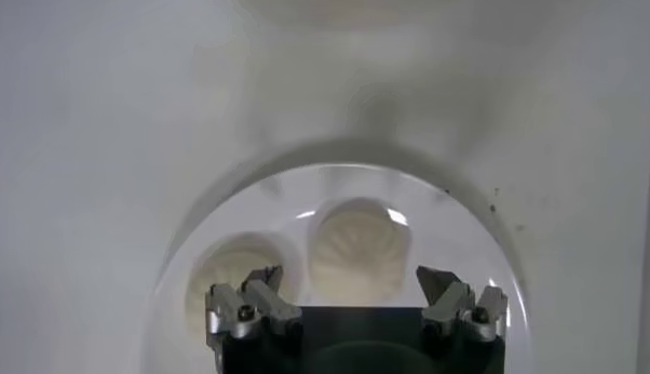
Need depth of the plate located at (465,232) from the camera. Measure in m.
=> About 0.301 m.
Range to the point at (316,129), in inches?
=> About 12.1 in.
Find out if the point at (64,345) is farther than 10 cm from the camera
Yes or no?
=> Yes.
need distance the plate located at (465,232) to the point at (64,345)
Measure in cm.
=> About 34.9 cm.
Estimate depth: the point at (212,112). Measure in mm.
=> About 304 mm.
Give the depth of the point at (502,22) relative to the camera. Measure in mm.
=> About 318 mm.
